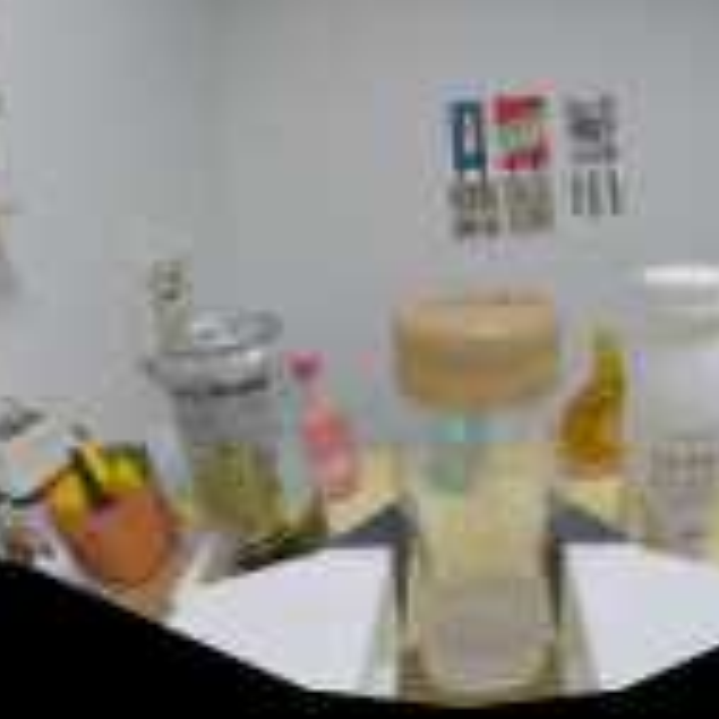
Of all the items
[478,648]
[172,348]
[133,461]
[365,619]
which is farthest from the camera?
[133,461]

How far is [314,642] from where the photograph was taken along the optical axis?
0.07 meters

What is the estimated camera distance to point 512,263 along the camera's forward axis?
6.225ft

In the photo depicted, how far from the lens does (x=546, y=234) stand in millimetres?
1838

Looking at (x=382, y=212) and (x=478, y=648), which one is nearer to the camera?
(x=478, y=648)

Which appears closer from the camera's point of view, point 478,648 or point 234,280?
point 478,648

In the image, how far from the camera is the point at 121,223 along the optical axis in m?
1.28

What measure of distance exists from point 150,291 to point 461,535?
4.972 ft

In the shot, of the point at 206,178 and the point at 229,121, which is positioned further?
the point at 229,121

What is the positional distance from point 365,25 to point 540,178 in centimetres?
97.9

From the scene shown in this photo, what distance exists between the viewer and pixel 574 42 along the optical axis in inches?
61.47

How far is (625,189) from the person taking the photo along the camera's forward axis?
171.8cm

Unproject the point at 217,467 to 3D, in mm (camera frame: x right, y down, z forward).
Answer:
(-57, 44, 189)

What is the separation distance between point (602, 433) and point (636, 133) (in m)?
1.92

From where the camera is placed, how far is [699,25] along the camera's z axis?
140.2 cm

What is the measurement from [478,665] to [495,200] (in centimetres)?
192.0

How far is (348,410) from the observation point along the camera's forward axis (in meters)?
2.23

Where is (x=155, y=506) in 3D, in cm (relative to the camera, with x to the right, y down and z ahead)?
(-34.4, 25.3, 74.4)

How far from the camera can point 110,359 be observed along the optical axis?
1.23m

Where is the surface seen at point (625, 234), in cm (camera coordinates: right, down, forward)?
(108.6, -49.0, 177.6)

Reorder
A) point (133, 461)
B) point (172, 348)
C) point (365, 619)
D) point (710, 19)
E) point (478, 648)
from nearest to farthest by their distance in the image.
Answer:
point (365, 619)
point (478, 648)
point (172, 348)
point (133, 461)
point (710, 19)

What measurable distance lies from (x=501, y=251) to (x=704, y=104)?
1151 mm

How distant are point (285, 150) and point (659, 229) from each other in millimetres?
1620
